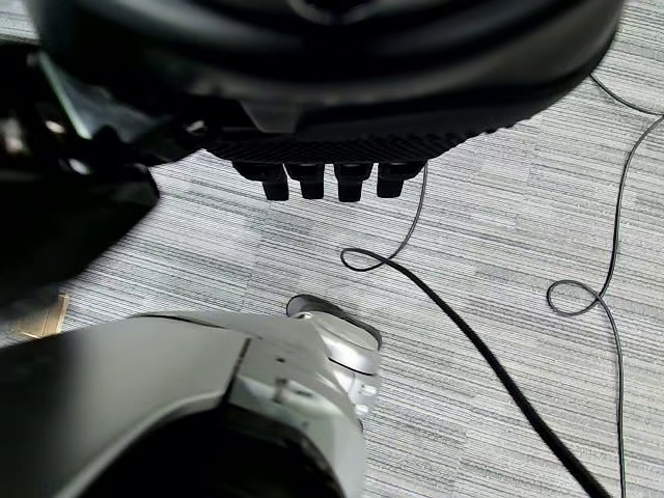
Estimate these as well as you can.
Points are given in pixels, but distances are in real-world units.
The Euclidean distance from the spot at pixel x=496, y=400 to the spot at pixel x=620, y=67 measures 68.5 centimetres.
The Euclidean distance from the spot at pixel x=59, y=326 to the spot at pixel x=424, y=320 measures 76.7 centimetres.
The Euclidean distance from the spot at pixel x=357, y=154 to the spot at pixel x=80, y=404 measures 9.5 centimetres.
